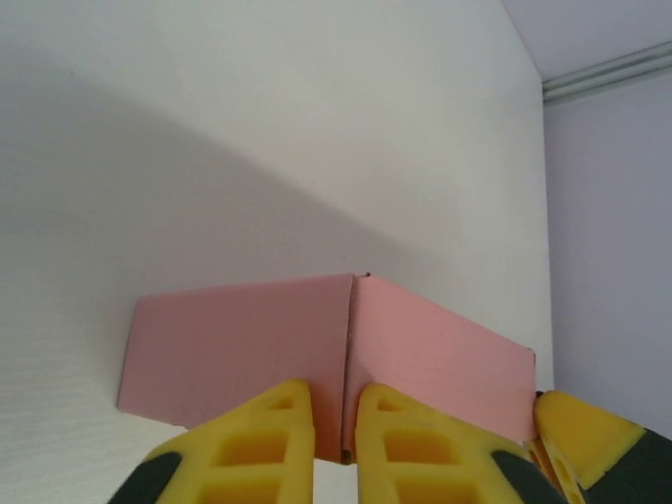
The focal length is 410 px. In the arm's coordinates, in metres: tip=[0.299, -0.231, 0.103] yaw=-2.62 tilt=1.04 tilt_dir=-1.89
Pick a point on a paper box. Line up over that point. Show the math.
Paper box: at (243, 336)
Spot straight below the gripper: (145, 369)
Offset right in the picture ≈ -0.008 m (measured parallel to the ground, though from here the point appears right of the landing spot)
Offset up in the picture ≈ 0.015 m
Picture right, in the arm's axes = (cos(yaw), sin(yaw)) = (cos(-2.62), sin(-2.62)) = (-0.867, -0.498)
Picture up, in the arm's axes = (-sin(yaw), cos(yaw)) = (0.498, -0.867)
Move = offset right · picture right + offset up · picture up = -0.008 · (-0.867, -0.498) + 0.015 · (0.498, -0.867) = (0.014, -0.009) m
New position = tip + move = (0.299, -0.231) + (0.014, -0.009) = (0.313, -0.240) m
Distance to move = √(0.014² + (-0.009)²) = 0.017 m
Already lined up (within 0.02 m)? 0.017 < 0.02, so yes
